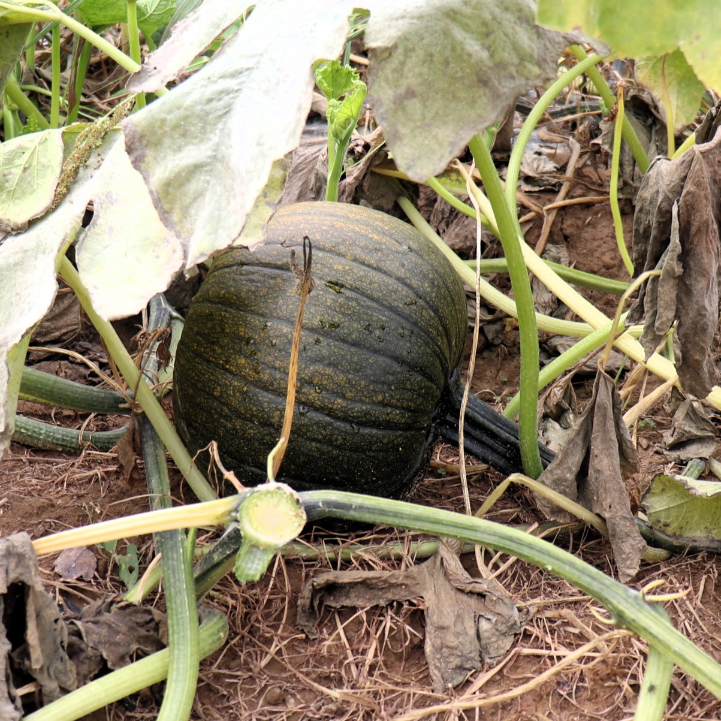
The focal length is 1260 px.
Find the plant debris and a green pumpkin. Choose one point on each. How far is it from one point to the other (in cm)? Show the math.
Plant debris: pixel (446, 608), depth ≈ 108.7 cm
Green pumpkin: pixel (341, 355), depth ≈ 115.6 cm
Gap in the image plane ≈ 23.6 cm
Depth gap = 115.6 - 108.7 = 6.9 cm
Distance = √(gap in the image plane² + depth gap²) = √(23.6² + 6.9²) = 24.6 cm
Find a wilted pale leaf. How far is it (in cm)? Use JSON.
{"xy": [125, 242], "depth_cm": 94.1}
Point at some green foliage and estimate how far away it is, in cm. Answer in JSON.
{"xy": [340, 114], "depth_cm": 126.2}
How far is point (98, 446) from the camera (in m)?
1.325
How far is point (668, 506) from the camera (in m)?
1.154
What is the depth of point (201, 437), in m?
1.200
